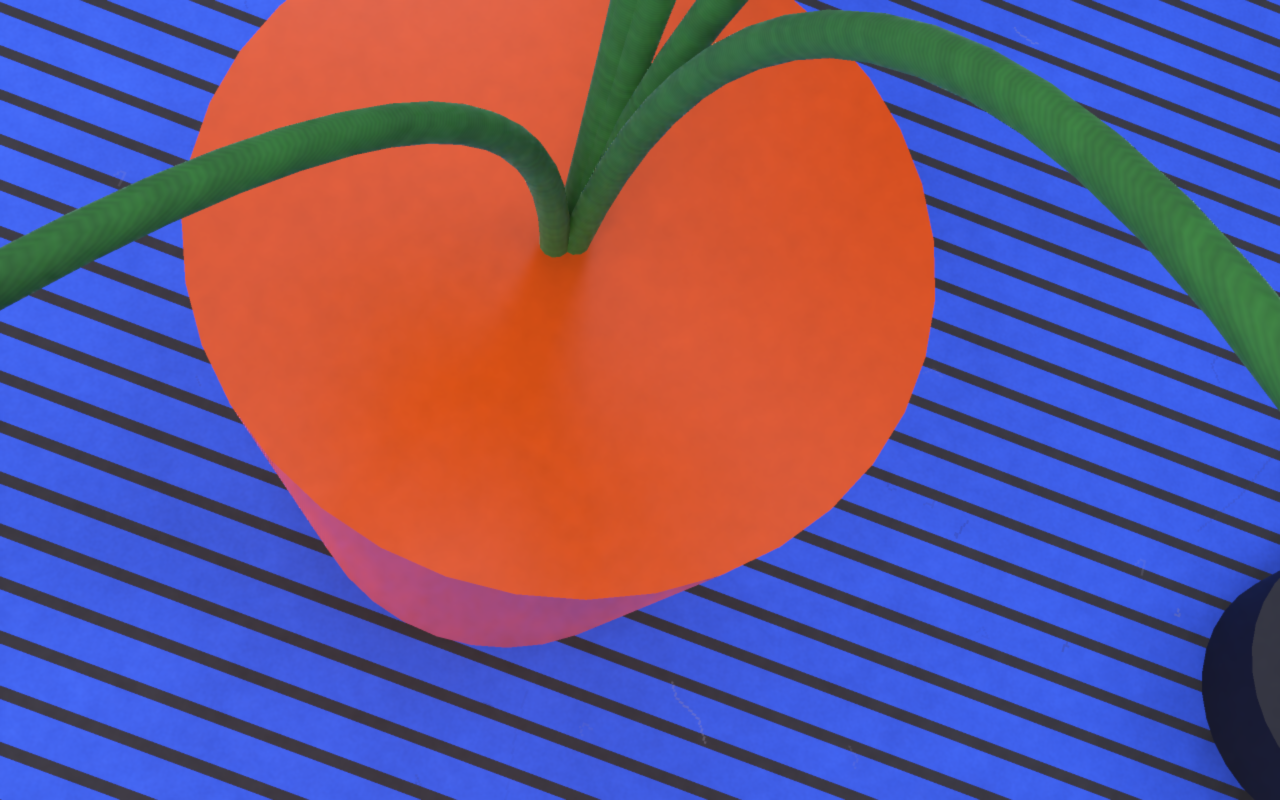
point [397, 345] depth (from camera): 23.5 centimetres
depth offset point [598, 387] relative to point [690, 28]: 4.7 centimetres
point [1075, 0] depth from viewpoint: 38.2 centimetres
3D distance between point [690, 28] and point [117, 298]: 16.6 centimetres
